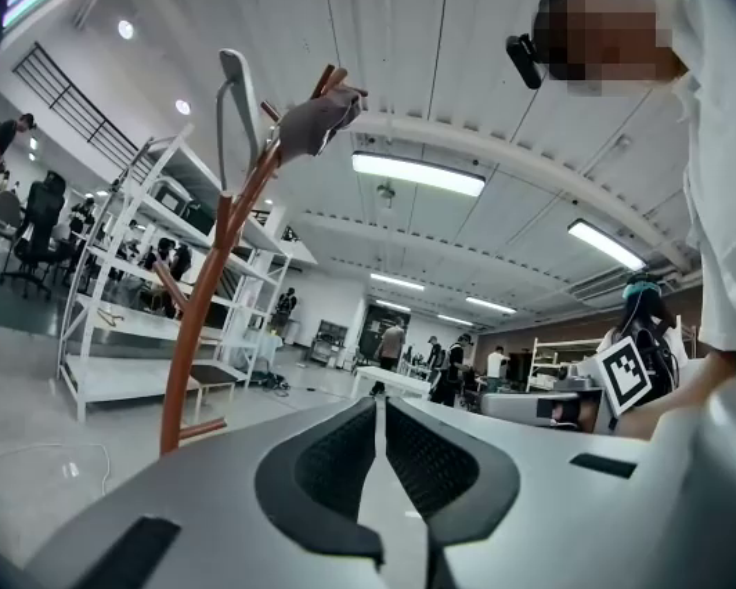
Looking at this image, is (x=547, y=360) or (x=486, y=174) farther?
(x=547, y=360)

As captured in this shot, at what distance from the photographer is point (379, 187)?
1978mm

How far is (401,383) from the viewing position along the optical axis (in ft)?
6.741

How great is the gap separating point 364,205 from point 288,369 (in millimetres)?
3440

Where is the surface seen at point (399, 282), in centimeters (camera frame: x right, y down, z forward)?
(70.0, -26.5, 465.6)

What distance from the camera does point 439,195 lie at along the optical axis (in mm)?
2314

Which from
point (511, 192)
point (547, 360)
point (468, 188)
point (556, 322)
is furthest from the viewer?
point (556, 322)

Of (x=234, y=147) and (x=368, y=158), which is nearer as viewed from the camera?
(x=368, y=158)

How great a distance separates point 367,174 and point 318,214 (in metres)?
1.511

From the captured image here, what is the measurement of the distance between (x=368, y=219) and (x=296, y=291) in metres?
3.144

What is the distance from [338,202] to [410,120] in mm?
1818

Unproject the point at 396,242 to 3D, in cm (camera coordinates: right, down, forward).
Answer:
(48.0, -88.8, 348.1)

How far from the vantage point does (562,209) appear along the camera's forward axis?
1.700 meters

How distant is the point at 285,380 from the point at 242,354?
2.819ft

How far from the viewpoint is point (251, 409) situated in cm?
195.9

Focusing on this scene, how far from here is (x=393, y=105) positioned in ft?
4.582

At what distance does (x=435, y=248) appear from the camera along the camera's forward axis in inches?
132.95

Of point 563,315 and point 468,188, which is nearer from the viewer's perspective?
point 468,188

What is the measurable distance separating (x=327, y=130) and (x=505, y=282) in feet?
14.812

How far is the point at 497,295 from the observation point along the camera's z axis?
443.3 cm

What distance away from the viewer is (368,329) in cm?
516.0

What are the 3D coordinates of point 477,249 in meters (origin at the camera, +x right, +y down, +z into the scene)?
(1.815, -0.748, 3.159)

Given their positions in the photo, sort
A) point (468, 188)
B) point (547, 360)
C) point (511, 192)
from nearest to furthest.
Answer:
point (468, 188) → point (511, 192) → point (547, 360)
